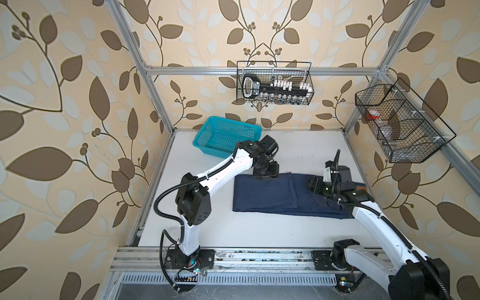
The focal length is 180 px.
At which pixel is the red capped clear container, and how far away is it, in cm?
(375, 114), 82.3 cm
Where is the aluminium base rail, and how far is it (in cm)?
(132, 266), 73.9 cm
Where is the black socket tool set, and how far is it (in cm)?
(274, 91), 86.0 cm
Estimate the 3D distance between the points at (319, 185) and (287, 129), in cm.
57.5
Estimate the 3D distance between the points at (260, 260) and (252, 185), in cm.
33.5
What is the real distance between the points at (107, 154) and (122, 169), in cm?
10.3
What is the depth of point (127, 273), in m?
0.728
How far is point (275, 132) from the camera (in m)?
1.236
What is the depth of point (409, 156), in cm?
66.1
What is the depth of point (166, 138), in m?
1.245
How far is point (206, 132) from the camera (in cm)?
112.1
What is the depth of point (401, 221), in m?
0.828
